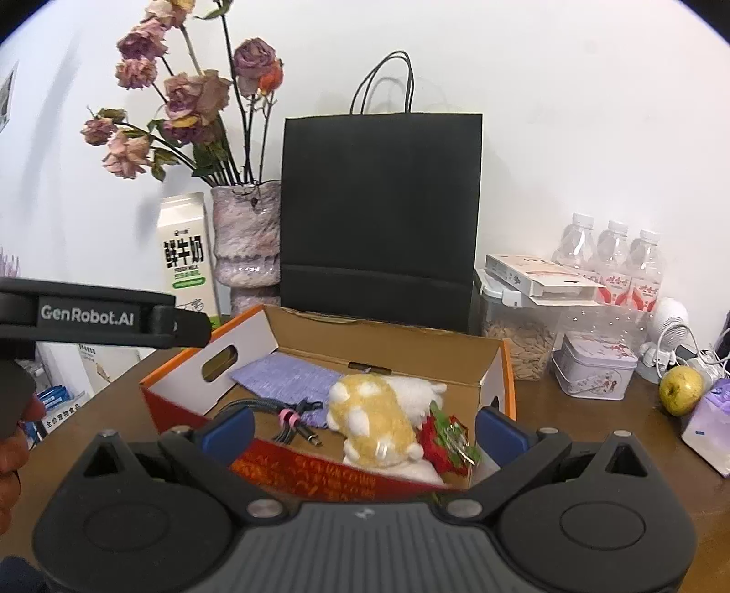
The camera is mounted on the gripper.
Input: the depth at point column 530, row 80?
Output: 345 millimeters
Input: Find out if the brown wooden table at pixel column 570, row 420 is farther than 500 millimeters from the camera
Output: No
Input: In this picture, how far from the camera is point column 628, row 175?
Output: 357 millimeters
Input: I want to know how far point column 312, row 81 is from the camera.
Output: 424 millimeters
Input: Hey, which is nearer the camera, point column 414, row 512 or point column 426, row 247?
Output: Point column 414, row 512
